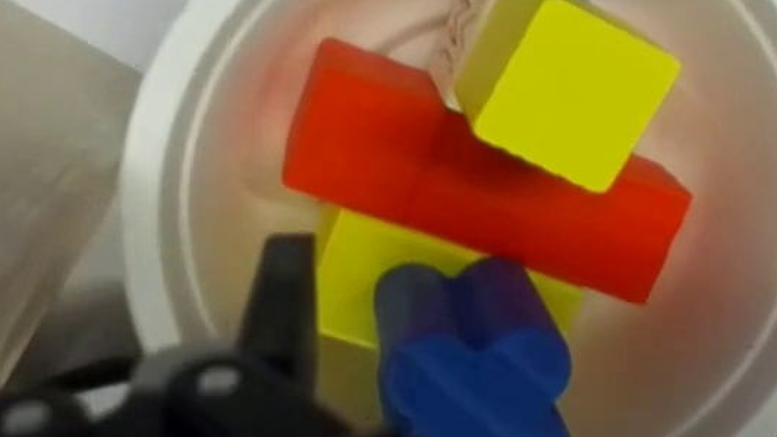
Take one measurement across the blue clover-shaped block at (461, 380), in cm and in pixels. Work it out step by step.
Real size ≈ 3.6 cm
Opposite edges: (379, 384), (567, 375)
Size in the image = √((567 - 379)² + (384 - 375)²) = 188 px
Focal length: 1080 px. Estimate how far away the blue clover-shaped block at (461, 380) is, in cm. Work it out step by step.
Distance = focal length · real size / size in the image = 1080 · 3.6 / 188 = 20.7 cm
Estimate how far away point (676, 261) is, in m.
0.260
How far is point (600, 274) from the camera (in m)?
0.244
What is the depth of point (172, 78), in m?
0.208
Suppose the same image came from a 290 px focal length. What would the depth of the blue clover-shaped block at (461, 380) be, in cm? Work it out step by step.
Distance = focal length · real size / size in the image = 290 · 3.6 / 188 = 5.6 cm
